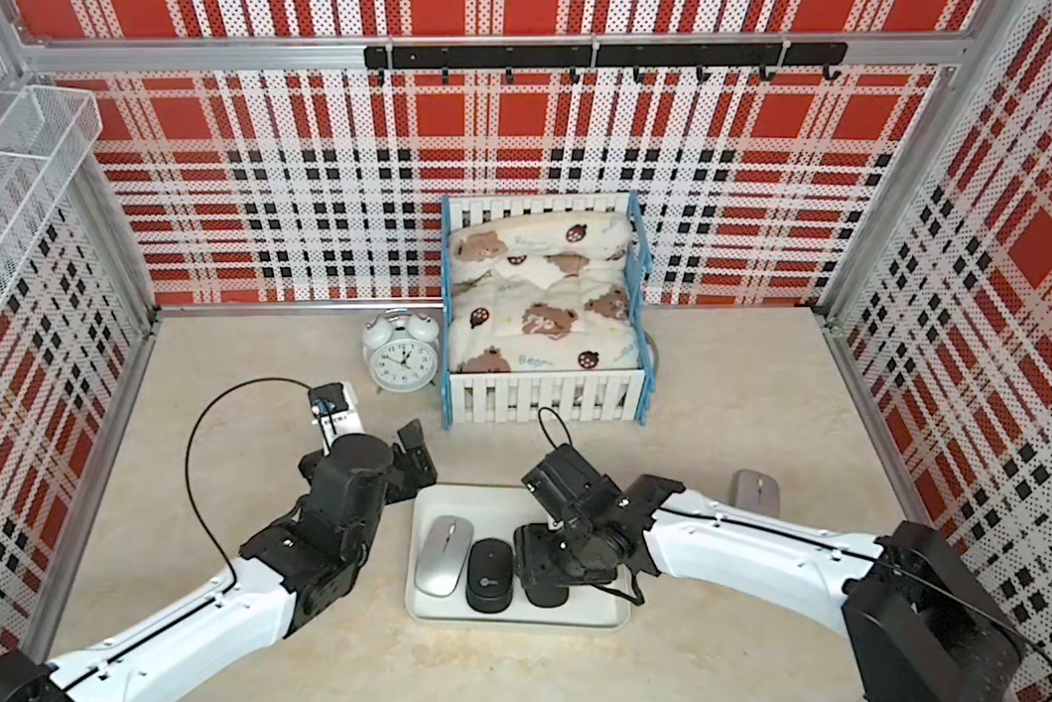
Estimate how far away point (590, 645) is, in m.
0.876
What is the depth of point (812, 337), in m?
1.210
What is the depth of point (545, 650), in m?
0.875
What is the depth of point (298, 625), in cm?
60.8
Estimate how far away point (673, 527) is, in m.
0.599
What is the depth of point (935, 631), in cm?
48.8
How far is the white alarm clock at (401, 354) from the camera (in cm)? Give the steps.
Actual size: about 13.0 cm
Edge pixels: (401, 312), (401, 395)
Apparent size = 395 - 312 = 83 px
Focal length: about 730 px
Depth = focal length * actual size / apparent size = 730 * 13.0 / 83 = 114.3 cm
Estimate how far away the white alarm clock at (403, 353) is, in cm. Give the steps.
Actual size: about 11.0 cm
Edge pixels: (365, 353), (441, 353)
Apparent size = 441 - 365 = 76 px
Depth = focal length * actual size / apparent size = 730 * 11.0 / 76 = 105.7 cm
